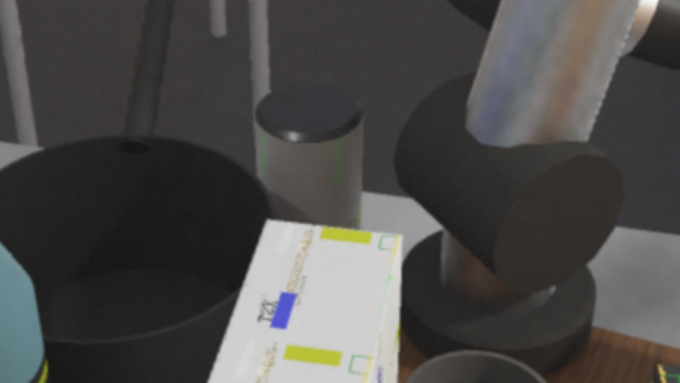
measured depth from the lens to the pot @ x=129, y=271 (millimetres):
913
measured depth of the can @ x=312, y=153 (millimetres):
868
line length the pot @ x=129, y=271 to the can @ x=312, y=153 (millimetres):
160
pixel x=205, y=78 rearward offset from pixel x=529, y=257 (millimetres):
1544
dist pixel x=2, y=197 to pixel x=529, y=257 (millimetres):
333
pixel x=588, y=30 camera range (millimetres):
732
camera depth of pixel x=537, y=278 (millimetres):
796
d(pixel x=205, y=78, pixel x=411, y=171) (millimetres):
1546
